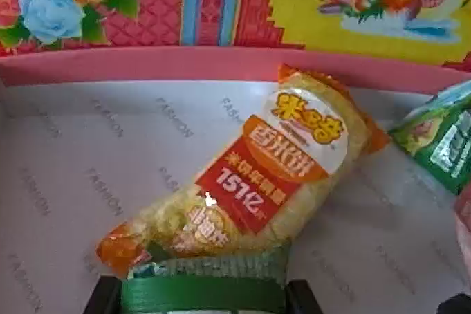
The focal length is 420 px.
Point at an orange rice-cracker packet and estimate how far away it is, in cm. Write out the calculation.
Position in the image: (261, 190)
Opposite edges: (212, 162), (287, 241)
Size in the image = √((287 − 212)² + (241 − 162)²) = 109 px
Real size ≈ 3.4 cm
Distance from the camera = focal length × real size ÷ size in the image = 420 × 3.4 ÷ 109 = 13.1 cm
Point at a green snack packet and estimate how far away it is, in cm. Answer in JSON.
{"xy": [453, 134], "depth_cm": 15.1}
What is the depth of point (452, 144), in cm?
15.1
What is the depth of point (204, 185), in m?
0.13
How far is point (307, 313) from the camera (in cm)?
9.8
